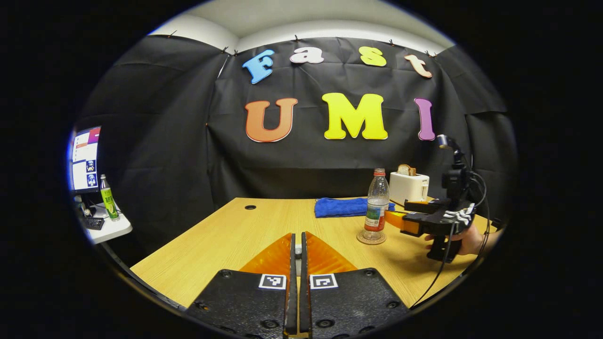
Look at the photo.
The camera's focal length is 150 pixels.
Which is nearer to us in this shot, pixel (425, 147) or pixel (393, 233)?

pixel (393, 233)

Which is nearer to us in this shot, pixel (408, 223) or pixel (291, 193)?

pixel (408, 223)

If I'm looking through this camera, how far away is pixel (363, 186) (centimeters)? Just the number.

74.2

